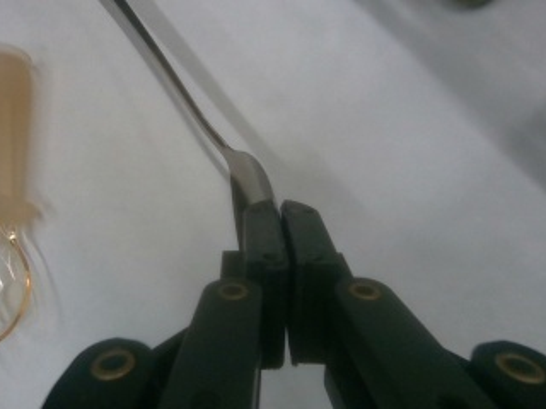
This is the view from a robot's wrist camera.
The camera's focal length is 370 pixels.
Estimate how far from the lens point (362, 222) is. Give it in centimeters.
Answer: 13.7
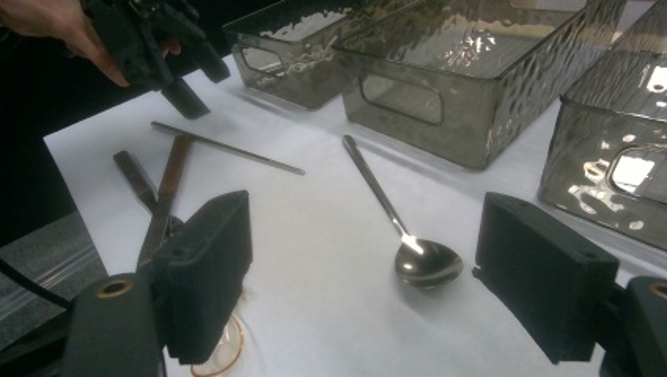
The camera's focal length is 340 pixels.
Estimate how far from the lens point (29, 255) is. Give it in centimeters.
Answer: 123.8
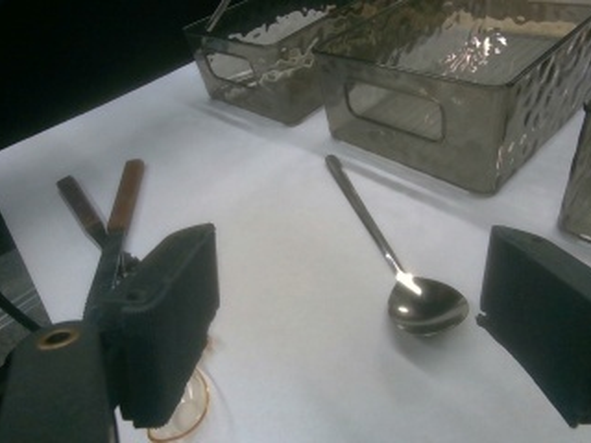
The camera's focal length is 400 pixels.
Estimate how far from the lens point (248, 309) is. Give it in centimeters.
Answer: 23.1
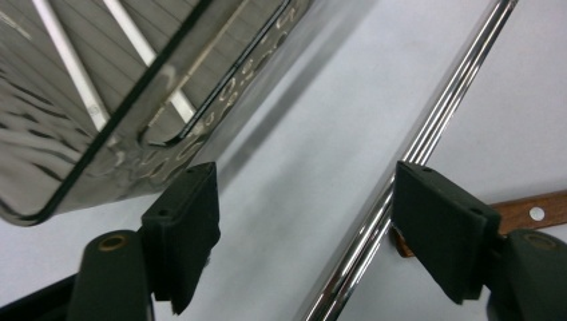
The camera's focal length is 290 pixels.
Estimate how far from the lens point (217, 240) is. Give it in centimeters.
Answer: 9.7
